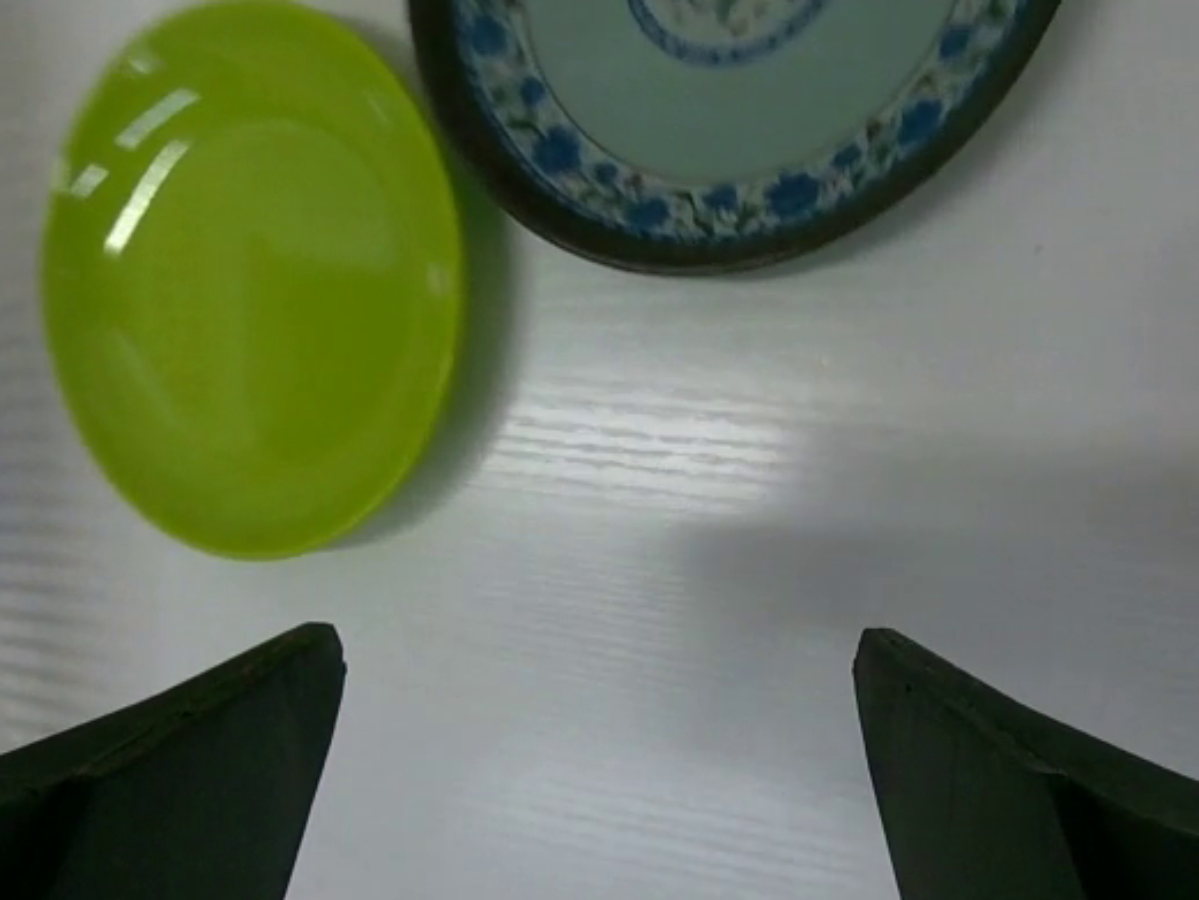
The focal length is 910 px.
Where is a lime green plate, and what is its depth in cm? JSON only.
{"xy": [254, 238], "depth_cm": 25.8}
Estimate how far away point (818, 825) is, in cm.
22.3
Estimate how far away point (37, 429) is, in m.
0.306
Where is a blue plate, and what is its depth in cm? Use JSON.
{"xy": [659, 125], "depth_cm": 21.3}
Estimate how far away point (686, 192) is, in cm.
21.1
